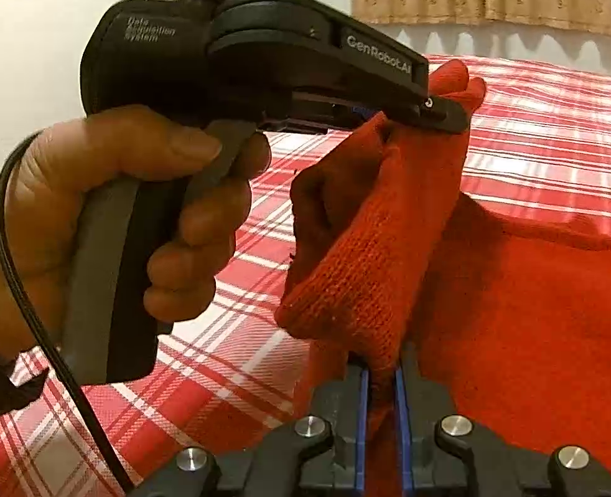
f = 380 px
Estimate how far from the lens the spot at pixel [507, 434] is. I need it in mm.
Roughly 147 millimetres from the viewpoint.
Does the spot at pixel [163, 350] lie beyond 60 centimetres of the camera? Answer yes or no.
No.
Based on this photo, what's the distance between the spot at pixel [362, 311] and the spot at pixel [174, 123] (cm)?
Just about 7.8 centimetres.
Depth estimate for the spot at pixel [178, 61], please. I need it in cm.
8.6 centimetres.
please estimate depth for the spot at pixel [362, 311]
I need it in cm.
About 11.3 centimetres from the camera.
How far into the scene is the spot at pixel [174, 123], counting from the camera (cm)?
9.8 centimetres or so.
